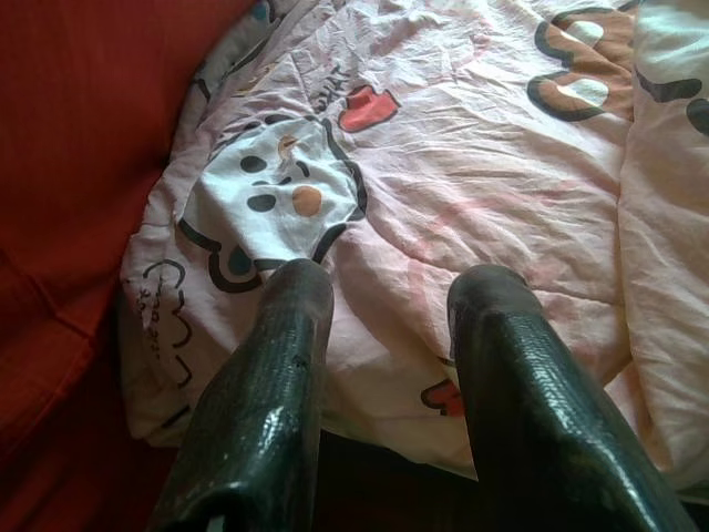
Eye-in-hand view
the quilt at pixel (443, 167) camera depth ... 353 millimeters.
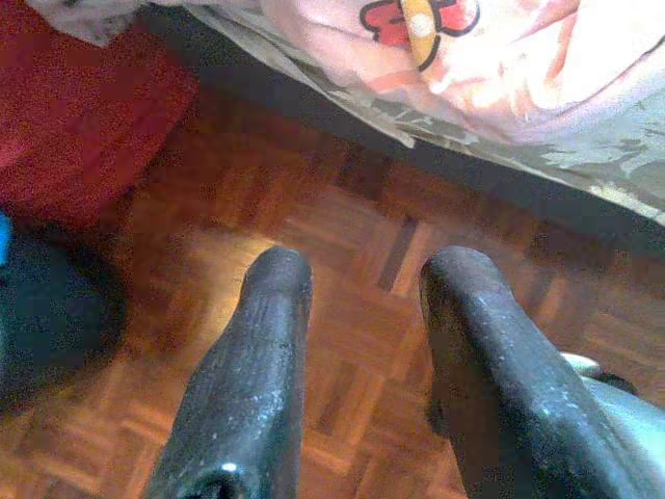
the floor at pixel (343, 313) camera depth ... 675 millimeters.
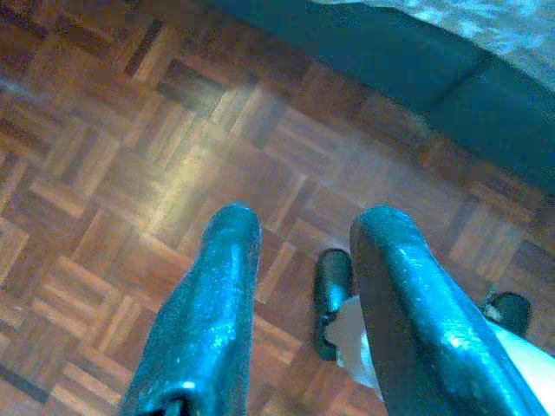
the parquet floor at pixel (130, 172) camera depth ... 666 millimeters.
